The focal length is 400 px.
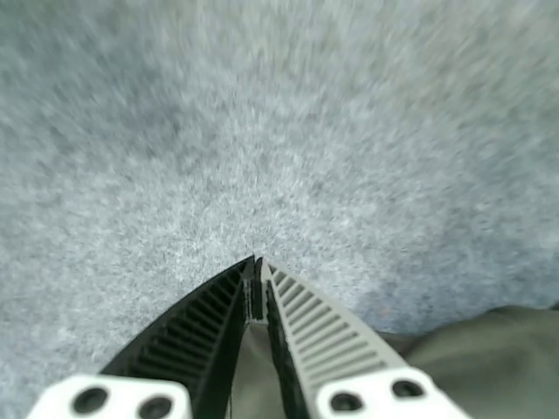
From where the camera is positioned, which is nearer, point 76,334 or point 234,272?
point 234,272

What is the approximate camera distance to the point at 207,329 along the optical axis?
9.8 centimetres

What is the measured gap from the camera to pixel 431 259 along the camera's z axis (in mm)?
175

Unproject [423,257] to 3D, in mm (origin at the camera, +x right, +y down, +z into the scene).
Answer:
(66, 23, 175)

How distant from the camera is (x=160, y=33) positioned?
15.3cm

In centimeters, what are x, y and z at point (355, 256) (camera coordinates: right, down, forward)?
(3.7, 2.2, 17.7)

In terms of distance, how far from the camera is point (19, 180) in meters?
0.164

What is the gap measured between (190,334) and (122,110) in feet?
0.337

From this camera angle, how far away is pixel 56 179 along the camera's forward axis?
0.539 ft

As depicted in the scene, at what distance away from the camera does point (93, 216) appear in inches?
6.60

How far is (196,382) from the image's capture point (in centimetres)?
8.1

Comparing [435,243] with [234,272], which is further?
[435,243]

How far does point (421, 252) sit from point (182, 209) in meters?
0.105

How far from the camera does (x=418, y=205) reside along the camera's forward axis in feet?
0.558

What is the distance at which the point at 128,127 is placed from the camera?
16.1cm

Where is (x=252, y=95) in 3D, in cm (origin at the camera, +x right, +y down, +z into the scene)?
(-0.8, -4.5, 16.2)

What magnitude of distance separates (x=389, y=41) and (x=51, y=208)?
0.505ft

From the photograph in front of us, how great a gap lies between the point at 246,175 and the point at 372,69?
0.218ft

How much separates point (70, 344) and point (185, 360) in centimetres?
11.8

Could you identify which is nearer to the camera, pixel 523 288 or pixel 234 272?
pixel 234 272

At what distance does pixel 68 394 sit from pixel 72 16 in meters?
0.136
